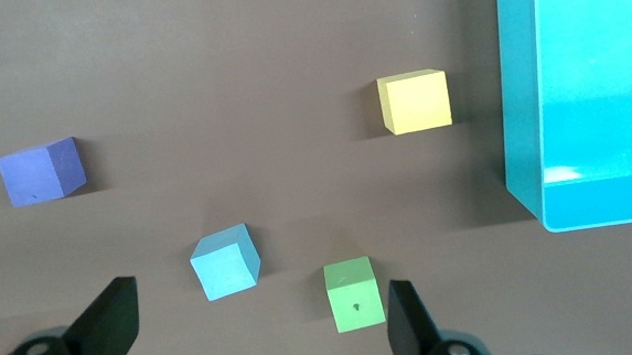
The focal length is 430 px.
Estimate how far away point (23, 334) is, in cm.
58.8
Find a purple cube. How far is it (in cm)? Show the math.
Pixel: (41, 173)
Endpoints: (34, 147), (50, 200)
Apparent size = √((50 - 34)² + (200 - 147)²) = 55 px
True size ≈ 6.3 cm
Distance from the camera = focal length · true size / apparent size = 430 · 6.3 / 55 = 49.3 cm
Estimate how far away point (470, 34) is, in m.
0.508
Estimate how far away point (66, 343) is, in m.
0.112
